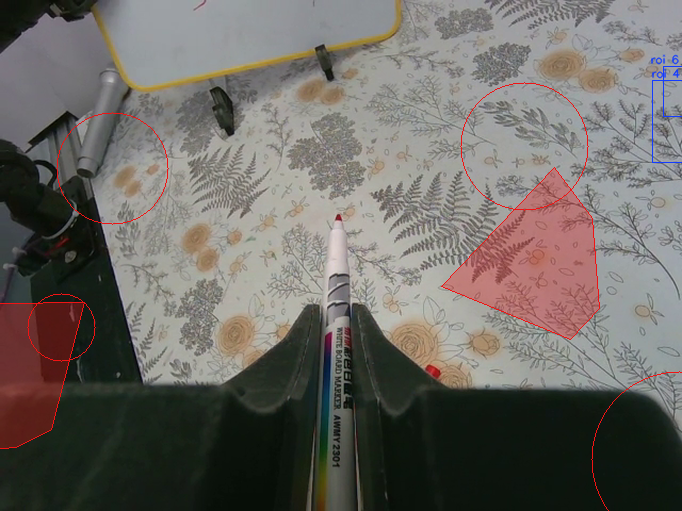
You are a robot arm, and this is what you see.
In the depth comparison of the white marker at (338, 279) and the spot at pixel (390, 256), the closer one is the white marker at (338, 279).
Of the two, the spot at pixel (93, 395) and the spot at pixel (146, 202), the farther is the spot at pixel (146, 202).
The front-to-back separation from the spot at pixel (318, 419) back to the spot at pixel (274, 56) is 40.7 cm.
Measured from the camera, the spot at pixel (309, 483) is 9.3 cm away.
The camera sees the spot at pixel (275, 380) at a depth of 8.3 cm.
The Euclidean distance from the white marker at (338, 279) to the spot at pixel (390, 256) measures 23.2 cm.
